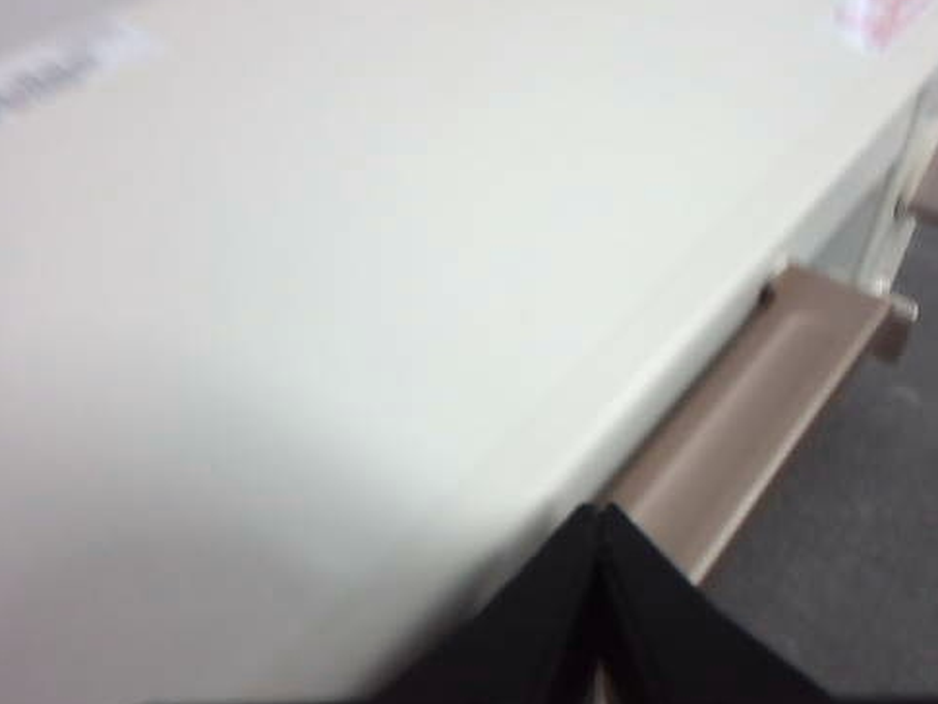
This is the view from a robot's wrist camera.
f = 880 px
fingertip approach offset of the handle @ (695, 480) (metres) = 0.04
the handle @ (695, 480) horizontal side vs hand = right
